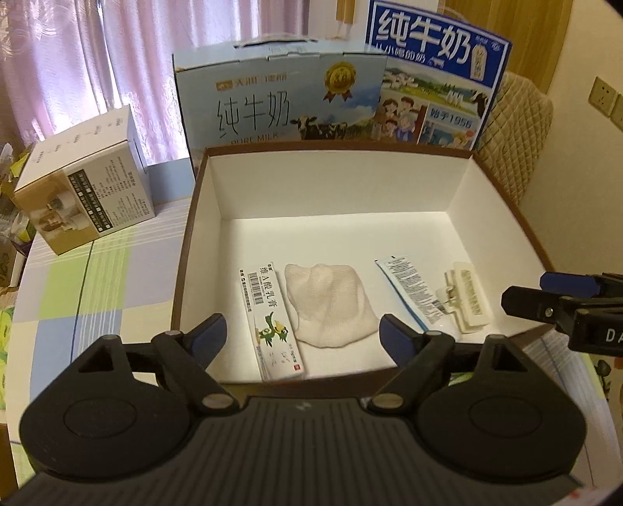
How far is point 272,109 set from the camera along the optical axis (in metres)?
0.326

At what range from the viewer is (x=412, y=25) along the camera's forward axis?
1.017 feet

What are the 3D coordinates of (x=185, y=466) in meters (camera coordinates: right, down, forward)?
(-0.021, 0.040, 0.038)

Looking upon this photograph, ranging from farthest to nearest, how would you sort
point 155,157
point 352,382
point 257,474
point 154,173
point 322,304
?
point 155,157 > point 154,173 > point 322,304 > point 352,382 > point 257,474

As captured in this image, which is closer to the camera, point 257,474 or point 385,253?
point 257,474

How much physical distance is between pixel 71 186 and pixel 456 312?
1.603 ft

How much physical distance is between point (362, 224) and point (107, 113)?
0.411m

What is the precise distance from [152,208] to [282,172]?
196 millimetres

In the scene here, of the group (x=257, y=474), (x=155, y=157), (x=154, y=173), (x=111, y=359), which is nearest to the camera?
(x=257, y=474)

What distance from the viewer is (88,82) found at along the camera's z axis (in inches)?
32.25

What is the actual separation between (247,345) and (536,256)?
319mm

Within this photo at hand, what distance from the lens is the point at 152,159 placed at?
4.045ft

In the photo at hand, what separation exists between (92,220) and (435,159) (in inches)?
18.39

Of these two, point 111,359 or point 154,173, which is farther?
point 154,173

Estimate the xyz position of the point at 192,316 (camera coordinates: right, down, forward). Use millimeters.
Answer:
(-85, 52, 205)

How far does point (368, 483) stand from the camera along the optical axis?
0.037 metres

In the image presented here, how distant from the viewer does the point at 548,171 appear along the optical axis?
2.103 feet

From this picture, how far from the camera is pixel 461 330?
283 mm

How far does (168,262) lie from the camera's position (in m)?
0.336

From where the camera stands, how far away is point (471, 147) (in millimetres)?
430

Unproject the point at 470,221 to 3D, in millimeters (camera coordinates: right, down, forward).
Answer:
(231, -36, 355)

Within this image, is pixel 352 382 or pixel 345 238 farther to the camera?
pixel 345 238

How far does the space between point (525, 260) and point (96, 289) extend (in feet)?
1.686
